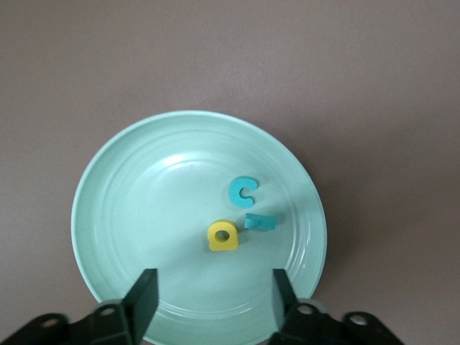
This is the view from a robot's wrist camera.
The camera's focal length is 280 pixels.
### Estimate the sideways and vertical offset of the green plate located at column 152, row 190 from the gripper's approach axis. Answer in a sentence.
It's 0.055 m left and 0.044 m up.

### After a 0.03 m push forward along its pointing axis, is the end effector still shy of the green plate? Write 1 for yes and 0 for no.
1

